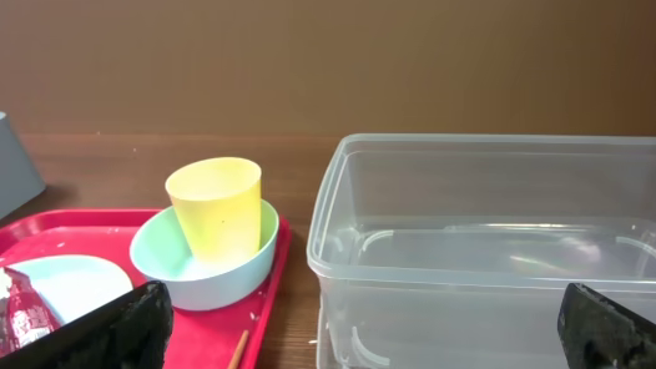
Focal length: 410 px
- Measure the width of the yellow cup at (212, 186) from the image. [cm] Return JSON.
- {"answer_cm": 6.5}
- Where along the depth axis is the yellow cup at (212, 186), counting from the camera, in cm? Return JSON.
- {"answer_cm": 34.1}
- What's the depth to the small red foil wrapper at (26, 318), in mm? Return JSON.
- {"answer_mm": 283}
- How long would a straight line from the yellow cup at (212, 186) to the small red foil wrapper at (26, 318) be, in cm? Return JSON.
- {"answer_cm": 15.3}
